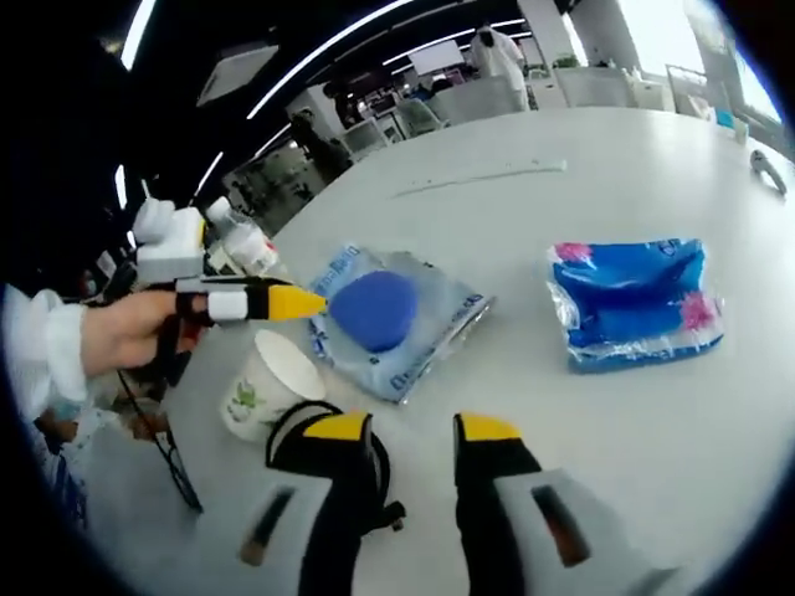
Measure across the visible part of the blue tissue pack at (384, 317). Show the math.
Real size ≈ 12.6 cm
Opposite edges: (345, 375), (424, 261)
Apparent size = √((424 - 345)² + (375 - 261)²) = 139 px
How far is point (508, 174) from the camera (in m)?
0.346
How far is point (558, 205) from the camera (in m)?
0.246
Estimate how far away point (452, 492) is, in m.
0.115
